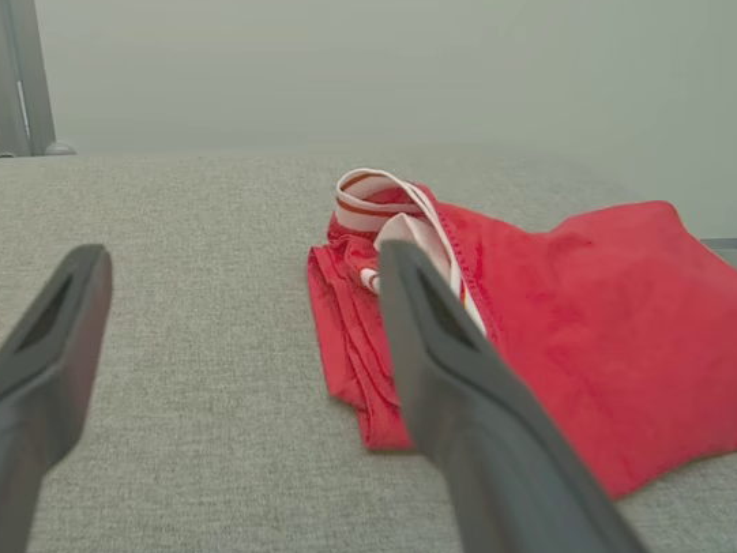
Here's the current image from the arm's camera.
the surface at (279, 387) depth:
27.5 cm
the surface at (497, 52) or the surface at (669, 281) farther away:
the surface at (497, 52)
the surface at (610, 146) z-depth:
88.4 cm
